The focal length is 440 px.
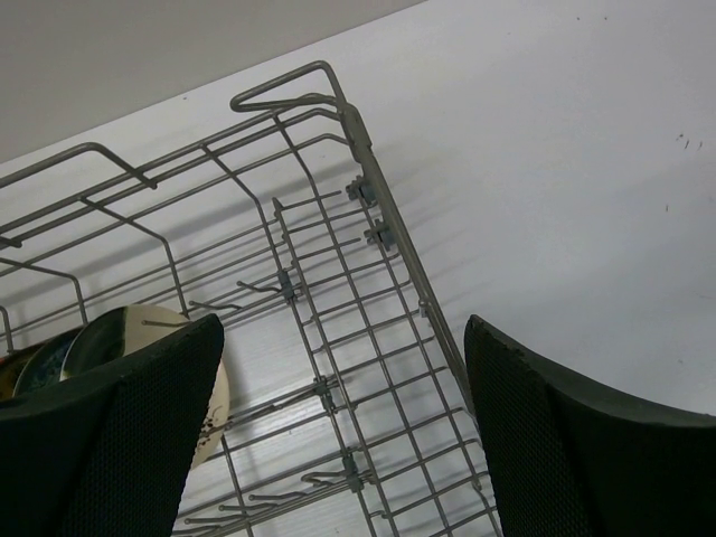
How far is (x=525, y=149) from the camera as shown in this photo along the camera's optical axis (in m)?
0.490

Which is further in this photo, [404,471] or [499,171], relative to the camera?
[499,171]

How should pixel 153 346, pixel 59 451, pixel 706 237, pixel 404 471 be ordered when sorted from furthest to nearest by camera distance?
pixel 706 237 > pixel 404 471 > pixel 153 346 > pixel 59 451

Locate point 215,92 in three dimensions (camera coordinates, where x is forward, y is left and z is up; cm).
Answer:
(53.9, 17.6, 22.3)

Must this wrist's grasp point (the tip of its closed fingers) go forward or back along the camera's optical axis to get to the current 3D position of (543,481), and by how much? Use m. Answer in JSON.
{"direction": "back", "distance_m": 0.065}

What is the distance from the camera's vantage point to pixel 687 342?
1.412 ft

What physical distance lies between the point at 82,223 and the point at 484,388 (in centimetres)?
53.7

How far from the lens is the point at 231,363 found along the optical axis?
18.13 inches

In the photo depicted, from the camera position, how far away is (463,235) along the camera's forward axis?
1.552ft

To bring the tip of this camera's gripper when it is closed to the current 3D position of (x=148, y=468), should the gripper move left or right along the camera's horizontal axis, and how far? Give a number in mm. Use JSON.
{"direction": "left", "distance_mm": 41}

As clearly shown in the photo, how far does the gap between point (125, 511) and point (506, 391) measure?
0.285 ft

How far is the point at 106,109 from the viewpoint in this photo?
521 mm

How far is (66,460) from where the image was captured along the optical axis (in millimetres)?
71

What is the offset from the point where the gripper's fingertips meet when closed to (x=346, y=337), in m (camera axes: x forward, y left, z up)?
(0.304, 0.006, -0.050)

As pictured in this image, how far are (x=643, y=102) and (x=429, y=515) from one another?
500 mm

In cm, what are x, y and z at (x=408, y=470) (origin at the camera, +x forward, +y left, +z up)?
(42.1, -4.9, -19.1)

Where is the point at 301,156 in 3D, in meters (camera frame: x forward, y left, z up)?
(0.509, 0.066, 0.135)

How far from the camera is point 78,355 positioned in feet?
1.092

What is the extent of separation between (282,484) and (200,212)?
307 millimetres

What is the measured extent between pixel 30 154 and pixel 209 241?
0.879 ft

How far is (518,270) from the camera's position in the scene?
46.0 cm

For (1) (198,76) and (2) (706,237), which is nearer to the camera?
(2) (706,237)

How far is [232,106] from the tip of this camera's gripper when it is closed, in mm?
176

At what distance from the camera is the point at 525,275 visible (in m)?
0.458

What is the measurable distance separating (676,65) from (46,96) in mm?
708

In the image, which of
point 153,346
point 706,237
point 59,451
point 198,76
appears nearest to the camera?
point 59,451
